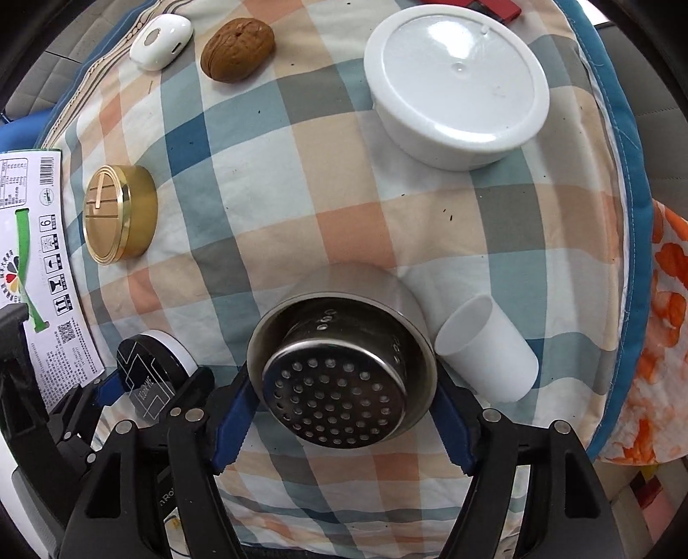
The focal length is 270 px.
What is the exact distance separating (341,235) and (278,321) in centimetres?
4.5

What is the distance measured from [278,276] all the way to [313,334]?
0.056 m

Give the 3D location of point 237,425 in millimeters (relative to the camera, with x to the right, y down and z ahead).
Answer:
(-36, 46, 79)

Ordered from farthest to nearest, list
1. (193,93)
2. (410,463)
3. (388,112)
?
(410,463), (193,93), (388,112)

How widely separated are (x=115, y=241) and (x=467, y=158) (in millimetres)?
174

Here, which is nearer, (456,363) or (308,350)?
(308,350)

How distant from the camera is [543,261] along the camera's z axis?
94 millimetres

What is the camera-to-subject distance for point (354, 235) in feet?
0.360

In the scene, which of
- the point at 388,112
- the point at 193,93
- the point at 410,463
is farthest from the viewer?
the point at 410,463

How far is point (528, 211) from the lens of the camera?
0.090 meters

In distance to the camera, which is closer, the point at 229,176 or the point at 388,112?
the point at 388,112

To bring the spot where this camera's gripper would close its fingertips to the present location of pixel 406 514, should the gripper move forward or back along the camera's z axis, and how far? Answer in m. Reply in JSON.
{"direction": "forward", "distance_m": 0.026}

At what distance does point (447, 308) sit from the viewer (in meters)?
0.110

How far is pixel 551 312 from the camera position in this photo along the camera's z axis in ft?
0.322

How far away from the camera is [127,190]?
3.97 inches

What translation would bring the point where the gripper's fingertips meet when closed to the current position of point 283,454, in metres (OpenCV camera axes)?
(-0.040, 0.071, 0.022)

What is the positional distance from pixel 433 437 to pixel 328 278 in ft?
0.365

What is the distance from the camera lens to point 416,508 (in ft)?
0.498

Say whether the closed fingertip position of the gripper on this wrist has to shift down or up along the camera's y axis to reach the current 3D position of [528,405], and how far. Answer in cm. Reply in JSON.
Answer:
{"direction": "down", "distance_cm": 2.7}

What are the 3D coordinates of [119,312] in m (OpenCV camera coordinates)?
(-0.165, 0.015, 0.146)

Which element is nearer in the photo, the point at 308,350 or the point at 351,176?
the point at 308,350

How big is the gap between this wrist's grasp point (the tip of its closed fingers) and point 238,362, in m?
0.060

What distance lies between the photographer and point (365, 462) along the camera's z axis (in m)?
0.142

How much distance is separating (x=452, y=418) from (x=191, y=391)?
13.3 centimetres

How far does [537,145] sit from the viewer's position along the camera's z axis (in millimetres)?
77

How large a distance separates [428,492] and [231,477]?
0.525 feet

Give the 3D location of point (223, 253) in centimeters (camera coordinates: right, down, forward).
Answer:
(-5.8, -2.0, 12.2)
